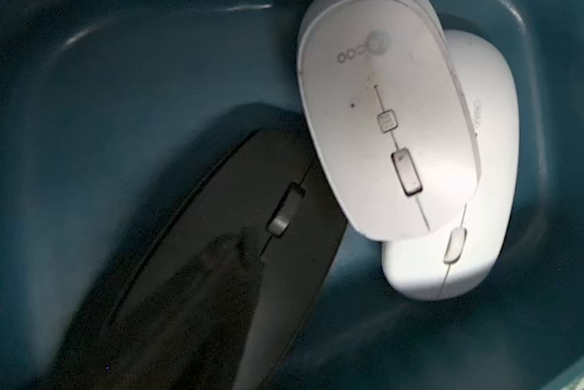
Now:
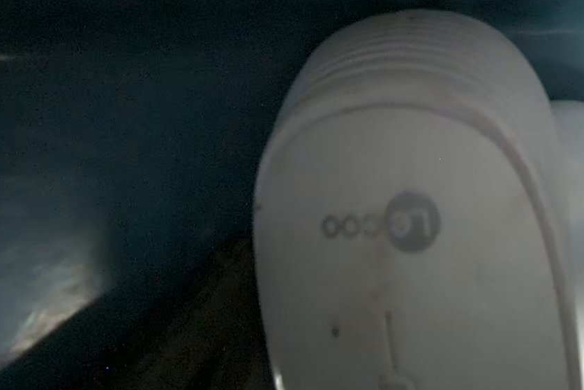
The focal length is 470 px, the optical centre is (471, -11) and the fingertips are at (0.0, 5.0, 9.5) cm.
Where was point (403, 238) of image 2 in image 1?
[376, 50]
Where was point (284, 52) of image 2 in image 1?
[296, 8]
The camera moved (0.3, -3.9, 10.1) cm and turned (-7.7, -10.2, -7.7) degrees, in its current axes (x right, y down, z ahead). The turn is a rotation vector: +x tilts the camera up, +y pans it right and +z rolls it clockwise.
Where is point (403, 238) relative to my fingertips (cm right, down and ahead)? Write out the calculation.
In image 1: (376, 50)
Lens distortion: small
Corrected for the turn = (376, 50) rotated by (7.7, 10.2, 7.7) degrees = (458, -21)
Disparity in y = -21 - 238 = -259 px
Pixels from centre = -21 - (-11) = -10 px
Depth = (focal length * move down - pixels from centre * move ahead) / disparity = (470 * (-3.9) - (-10) * 10.1) / (-259) = (-1833 - (-101)) / (-259) = -1732 / (-259) = 6.7 cm
Right of the camera ≈ -1.0 cm
Down from the camera ≈ 3.3 cm
From the fingertips = (right, down, depth) - fingertips = (-1.0, 3.3, 6.7) - (0.0, 5.0, 9.5) = (-1.0, -1.7, -2.8) cm
If I closed now, would that point be between the fingertips? no
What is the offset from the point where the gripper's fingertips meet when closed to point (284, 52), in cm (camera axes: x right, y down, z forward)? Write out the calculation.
In image 1: (296, 8)
Lens distortion: small
Corrected for the turn = (296, 8) rotated by (7.7, 10.2, 7.7) degrees = (389, -72)
Disparity in y = -72 - 52 = -124 px
Pixels from centre = -72 - (-11) = -61 px
Depth = (focal length * move down - pixels from centre * move ahead) / disparity = (470 * (-3.9) - (-61) * 10.1) / (-124) = (-1833 - (-616.1)) / (-124) = -1216.9 / (-124) = 9.8 cm
Right of the camera = (x - centre x) * depth / focal length = (284 - 471) * 9.8 / 470 = -3.9 cm
Down from the camera = (y - centre y) * depth / focal length = (52 - (-11)) * 9.8 / 470 = 1.3 cm
From the fingertips = (right, down, depth) - fingertips = (-3.9, 1.3, 9.8) - (0.0, 5.0, 9.5) = (-3.9, -3.7, 0.3) cm
If I closed now, would that point be between the fingertips? no
